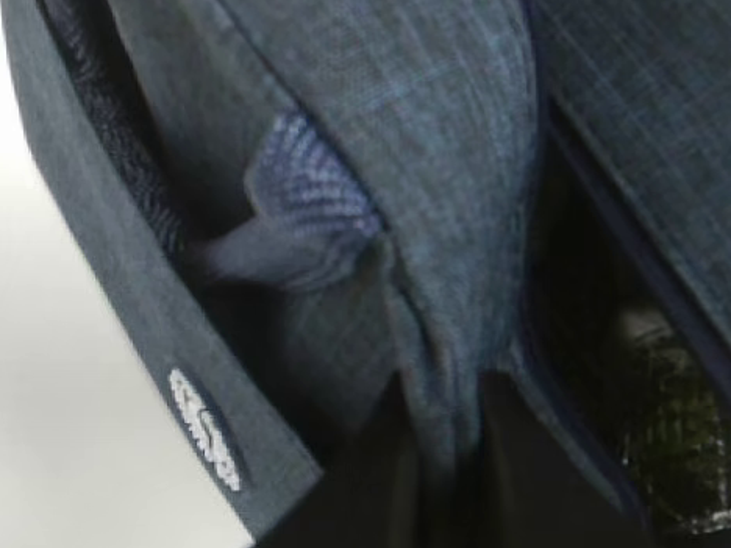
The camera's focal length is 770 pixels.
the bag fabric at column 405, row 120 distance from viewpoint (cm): 10.2
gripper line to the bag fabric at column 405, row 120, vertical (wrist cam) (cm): up by 5.0
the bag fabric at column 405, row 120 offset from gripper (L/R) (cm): left by 0.6
